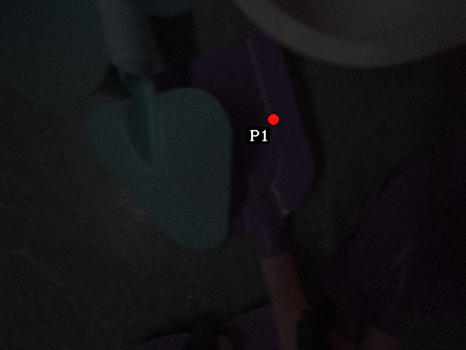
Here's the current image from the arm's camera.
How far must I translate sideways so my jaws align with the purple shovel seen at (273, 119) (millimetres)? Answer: Right by 9 mm.
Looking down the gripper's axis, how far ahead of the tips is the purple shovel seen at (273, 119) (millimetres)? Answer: 68 mm.
